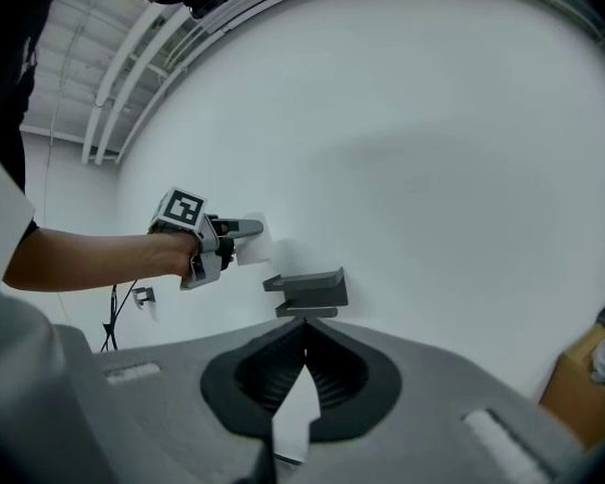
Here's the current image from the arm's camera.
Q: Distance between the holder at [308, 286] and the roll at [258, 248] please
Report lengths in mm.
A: Just about 127 millimeters.
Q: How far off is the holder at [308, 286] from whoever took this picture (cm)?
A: The holder at [308, 286] sits about 31.7 centimeters away.
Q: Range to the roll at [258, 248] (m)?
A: It's roughly 0.328 meters from the lens.
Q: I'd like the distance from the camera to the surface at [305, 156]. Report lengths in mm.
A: 405 millimeters from the camera.
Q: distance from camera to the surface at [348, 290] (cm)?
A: Its depth is about 37.5 centimeters.
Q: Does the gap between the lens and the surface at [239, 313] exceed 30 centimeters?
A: Yes.
